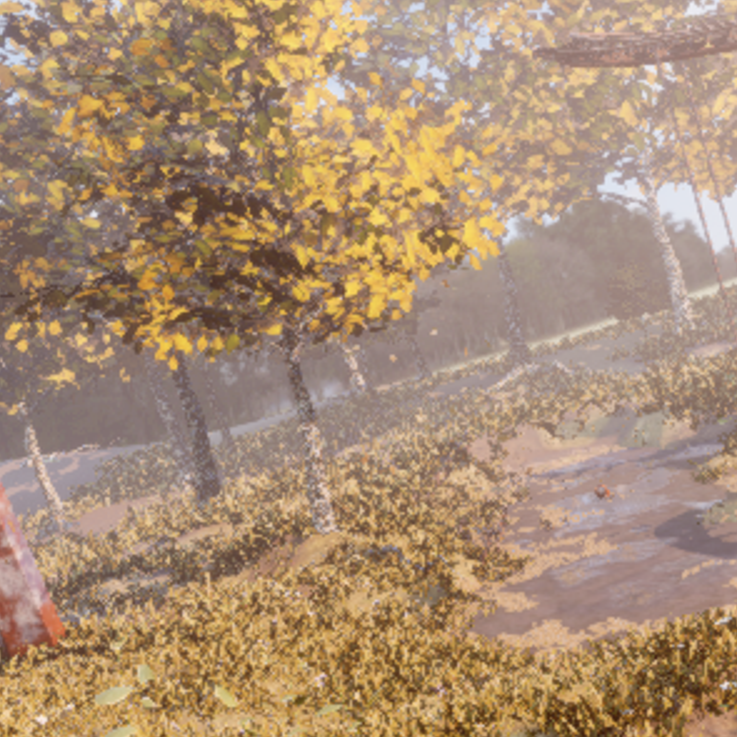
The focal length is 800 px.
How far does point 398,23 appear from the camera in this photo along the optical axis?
6526 cm

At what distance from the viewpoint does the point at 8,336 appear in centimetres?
4087

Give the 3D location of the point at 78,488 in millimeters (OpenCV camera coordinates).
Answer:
(-28795, 11868, 76548)

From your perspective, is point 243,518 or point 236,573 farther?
point 243,518

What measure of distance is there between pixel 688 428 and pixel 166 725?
27.5m

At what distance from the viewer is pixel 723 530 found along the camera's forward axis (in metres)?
19.8

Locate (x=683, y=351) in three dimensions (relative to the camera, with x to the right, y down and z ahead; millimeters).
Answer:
(21105, -1120, 56229)

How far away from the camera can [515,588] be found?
62.6ft

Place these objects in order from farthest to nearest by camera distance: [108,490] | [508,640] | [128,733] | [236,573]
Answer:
[108,490], [236,573], [508,640], [128,733]

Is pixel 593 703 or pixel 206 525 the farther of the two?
pixel 206 525

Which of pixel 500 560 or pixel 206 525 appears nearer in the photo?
pixel 500 560

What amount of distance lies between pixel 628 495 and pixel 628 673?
16780mm

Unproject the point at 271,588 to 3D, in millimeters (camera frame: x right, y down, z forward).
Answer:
(-2727, 6009, 21508)

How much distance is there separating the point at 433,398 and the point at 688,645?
209 ft

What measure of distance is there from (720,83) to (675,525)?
49894 millimetres

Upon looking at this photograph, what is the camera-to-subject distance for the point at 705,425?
35.0m

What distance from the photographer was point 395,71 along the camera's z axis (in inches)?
2837

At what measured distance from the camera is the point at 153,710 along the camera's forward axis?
1509 cm

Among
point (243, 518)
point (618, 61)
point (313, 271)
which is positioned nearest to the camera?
point (313, 271)

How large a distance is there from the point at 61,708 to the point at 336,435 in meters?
50.2

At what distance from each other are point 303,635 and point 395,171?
12.8 metres

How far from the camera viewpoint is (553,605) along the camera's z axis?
17.1 meters

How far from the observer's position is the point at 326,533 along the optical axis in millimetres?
25019
